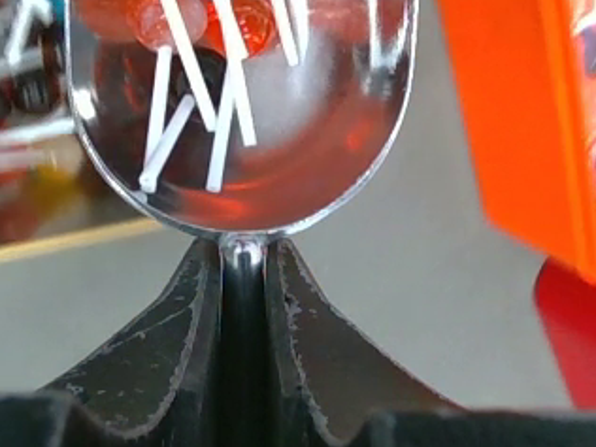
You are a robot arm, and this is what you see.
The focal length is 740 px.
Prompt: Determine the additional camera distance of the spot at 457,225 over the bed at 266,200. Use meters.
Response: The camera can't see the bed from here.

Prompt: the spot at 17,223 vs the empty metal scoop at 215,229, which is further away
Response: There isn't an empty metal scoop in this view.

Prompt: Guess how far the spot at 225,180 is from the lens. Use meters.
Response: 0.135 metres or so.

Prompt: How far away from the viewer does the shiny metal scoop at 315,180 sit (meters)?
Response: The camera is 0.137 metres from the shiny metal scoop at 315,180.

